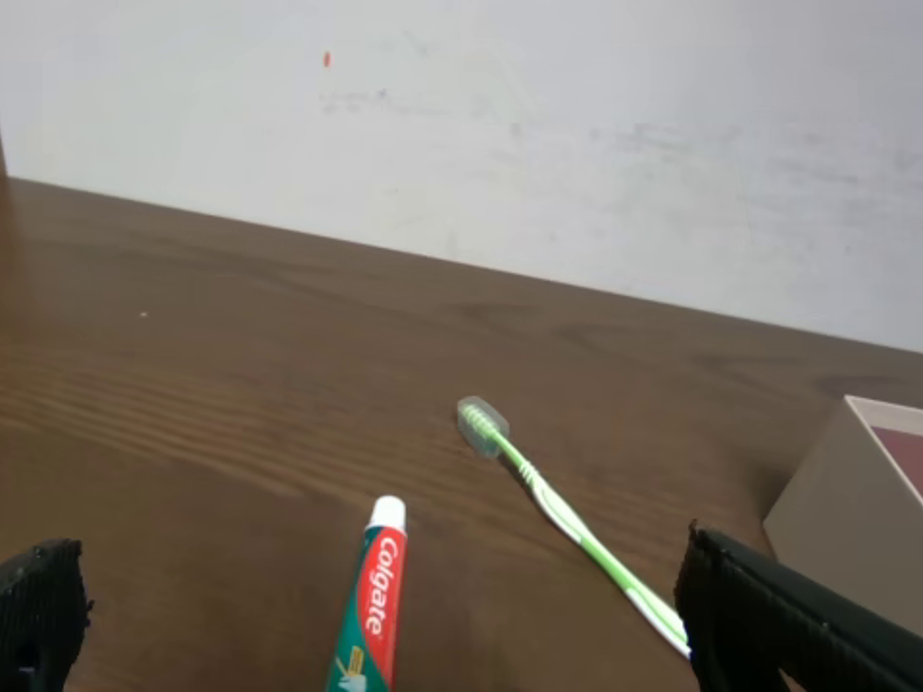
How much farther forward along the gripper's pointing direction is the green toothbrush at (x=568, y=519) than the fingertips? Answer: 18.1 cm.
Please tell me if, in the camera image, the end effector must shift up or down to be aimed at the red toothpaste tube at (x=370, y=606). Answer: Down.
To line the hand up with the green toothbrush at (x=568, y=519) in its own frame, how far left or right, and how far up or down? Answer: Right by 10.3 cm, down by 15.1 cm.
